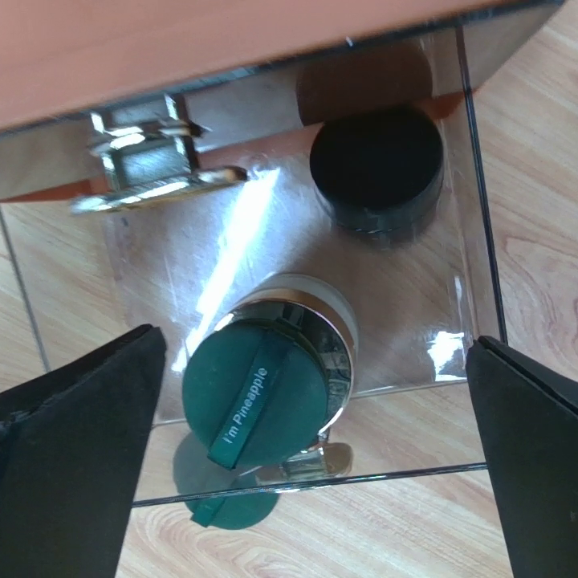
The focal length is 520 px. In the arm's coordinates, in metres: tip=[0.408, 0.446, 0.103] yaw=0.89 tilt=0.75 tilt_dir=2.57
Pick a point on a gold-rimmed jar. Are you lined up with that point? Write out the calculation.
Gold-rimmed jar: at (266, 392)
Where the gripper would land if it went straight down: (324, 326)
Offset right in the picture ≈ -0.018 m
Offset up in the picture ≈ -0.019 m
Picture right, in the arm's axes = (cos(yaw), sin(yaw)) = (cos(0.89), sin(0.89)) = (0.629, 0.777)
Picture up, in the arm's axes = (-sin(yaw), cos(yaw)) = (-0.777, 0.629)
Move = offset right × picture right + offset up × picture up = -0.018 × (0.629, 0.777) + (-0.019) × (-0.777, 0.629) = (0.003, -0.026) m
New position = tip + move = (0.408, 0.446) + (0.003, -0.026) = (0.411, 0.420) m
Length of the move = √(0.003² + (-0.026)²) = 0.026 m
Lined up (within 0.02 m)? 0.026 ≥ 0.02, so no
